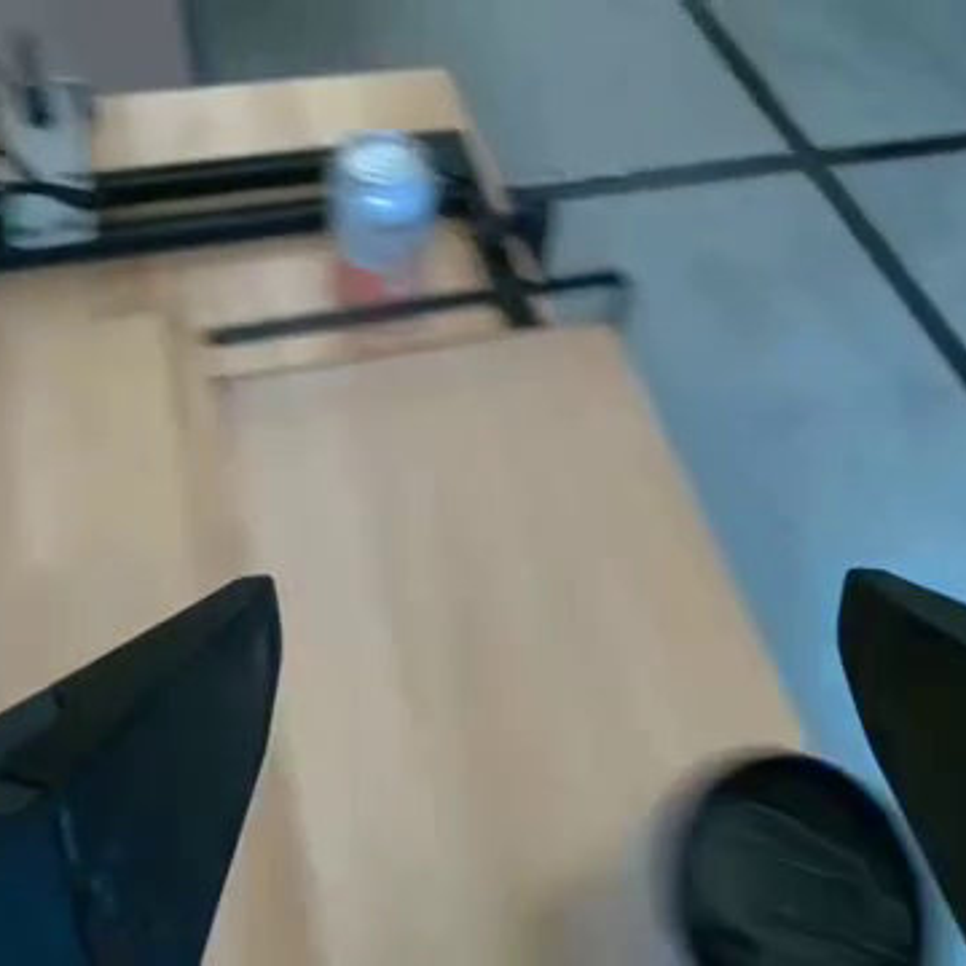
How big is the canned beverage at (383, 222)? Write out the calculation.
Physical size ≈ 11.4 cm
Endpoints: (383, 132), (383, 299)
Size in the image = 299 - 132 = 167 px
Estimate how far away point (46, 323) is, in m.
0.60
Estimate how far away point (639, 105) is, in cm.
200.5
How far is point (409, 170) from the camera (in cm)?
53.8
